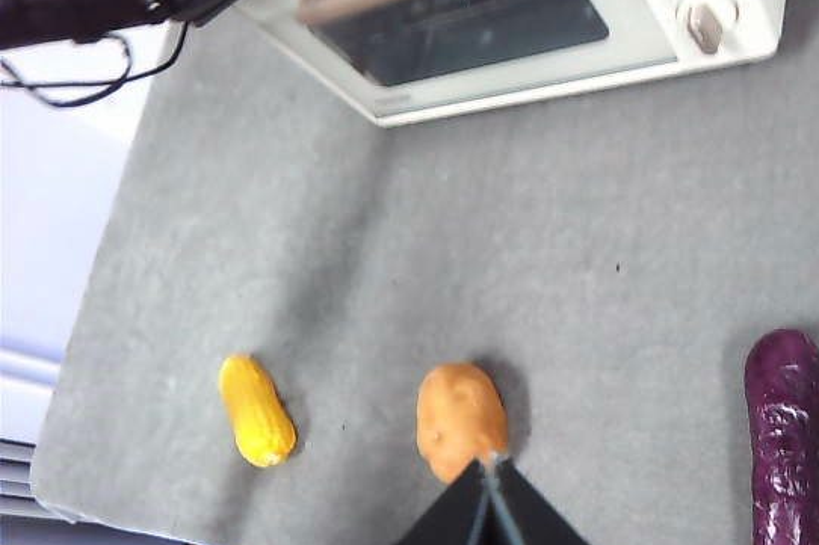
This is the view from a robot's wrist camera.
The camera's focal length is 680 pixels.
* **the orange-brown potato @ (461, 417) sideways distance from gripper:** Left: 0.023 m.
* **the dark purple eggplant @ (788, 375) distance (gripper tips):** 0.288 m.
